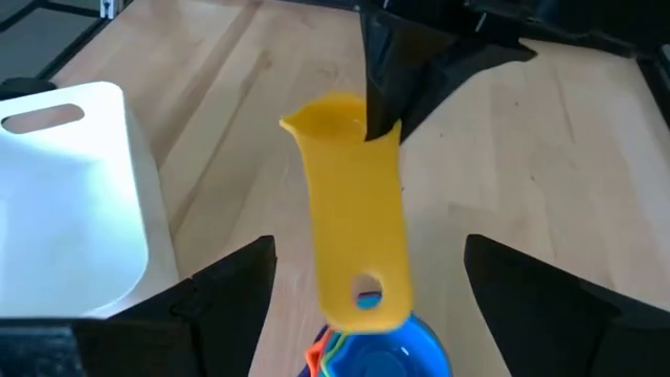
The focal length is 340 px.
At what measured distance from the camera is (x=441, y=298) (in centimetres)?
27.0

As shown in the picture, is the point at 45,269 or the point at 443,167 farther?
the point at 443,167

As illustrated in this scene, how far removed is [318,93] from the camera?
400mm

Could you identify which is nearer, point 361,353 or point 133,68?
point 361,353

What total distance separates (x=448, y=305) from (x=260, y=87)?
0.309m

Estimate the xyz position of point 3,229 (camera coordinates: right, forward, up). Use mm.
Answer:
(-278, 280, -33)

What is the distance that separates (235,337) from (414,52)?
0.126 metres

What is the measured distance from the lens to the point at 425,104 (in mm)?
164

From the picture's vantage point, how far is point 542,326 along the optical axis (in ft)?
0.234

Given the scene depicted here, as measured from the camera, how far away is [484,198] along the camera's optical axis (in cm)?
32.6

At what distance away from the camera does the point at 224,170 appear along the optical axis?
33.1 centimetres

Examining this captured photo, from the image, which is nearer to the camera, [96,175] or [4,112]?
[4,112]

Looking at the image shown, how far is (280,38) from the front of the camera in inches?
18.13

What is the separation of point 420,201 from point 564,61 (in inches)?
13.01

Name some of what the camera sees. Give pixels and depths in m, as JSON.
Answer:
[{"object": "basket", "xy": [63, 199], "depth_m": 0.302}]

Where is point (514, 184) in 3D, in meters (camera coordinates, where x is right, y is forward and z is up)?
(0.177, 0.337, 0.006)

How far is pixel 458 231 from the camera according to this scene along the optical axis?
0.998 ft

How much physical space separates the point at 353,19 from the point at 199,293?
511 mm
